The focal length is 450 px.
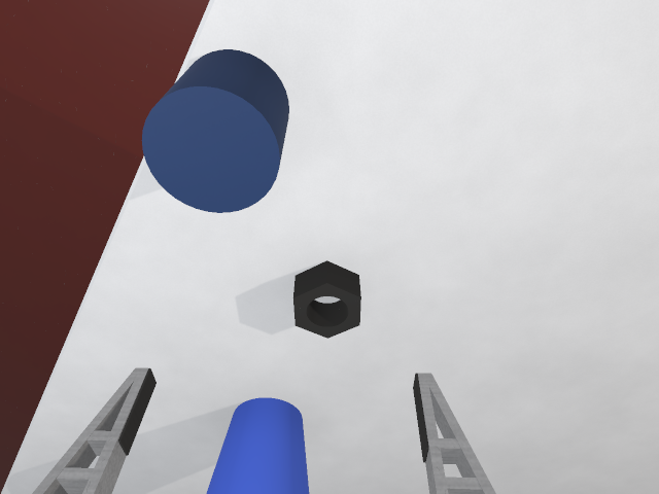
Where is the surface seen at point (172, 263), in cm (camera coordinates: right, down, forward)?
(-9.3, 1.0, 26.7)

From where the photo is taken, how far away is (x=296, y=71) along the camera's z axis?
0.665 feet

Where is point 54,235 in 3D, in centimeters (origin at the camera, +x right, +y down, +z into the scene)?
(-62.7, -2.7, 103.2)

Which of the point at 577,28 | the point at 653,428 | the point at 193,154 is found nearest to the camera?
the point at 193,154

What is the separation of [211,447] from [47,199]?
2.709 ft

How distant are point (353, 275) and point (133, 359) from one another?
171 mm

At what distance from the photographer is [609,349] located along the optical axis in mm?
313

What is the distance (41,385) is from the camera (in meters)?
1.35

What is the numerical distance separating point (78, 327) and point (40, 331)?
111.8 cm

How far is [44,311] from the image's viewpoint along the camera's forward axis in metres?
1.17

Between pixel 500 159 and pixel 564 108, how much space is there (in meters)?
0.04

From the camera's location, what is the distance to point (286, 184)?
0.776 ft

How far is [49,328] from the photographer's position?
121.2 cm

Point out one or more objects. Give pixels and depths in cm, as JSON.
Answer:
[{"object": "nut", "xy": [323, 313], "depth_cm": 27.9}, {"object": "cup", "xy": [263, 451], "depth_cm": 30.4}, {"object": "cylinder", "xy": [218, 133], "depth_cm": 16.5}]

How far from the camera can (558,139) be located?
222mm

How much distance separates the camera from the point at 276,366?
323mm

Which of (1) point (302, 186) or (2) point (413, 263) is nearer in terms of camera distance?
(1) point (302, 186)

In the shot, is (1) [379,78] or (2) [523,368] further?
(2) [523,368]
